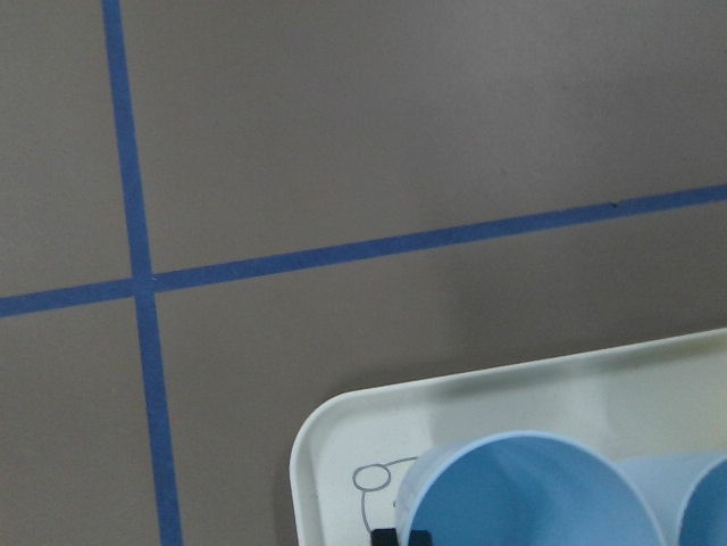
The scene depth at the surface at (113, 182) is 28.0 cm.
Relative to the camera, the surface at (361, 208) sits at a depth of 29.0 cm.
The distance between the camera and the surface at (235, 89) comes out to 29.9 cm.
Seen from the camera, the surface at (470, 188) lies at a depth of 30.0 cm.
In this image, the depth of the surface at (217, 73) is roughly 30.0 cm.
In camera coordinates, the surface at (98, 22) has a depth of 30.0 cm.
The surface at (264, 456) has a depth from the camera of 25.7 cm.
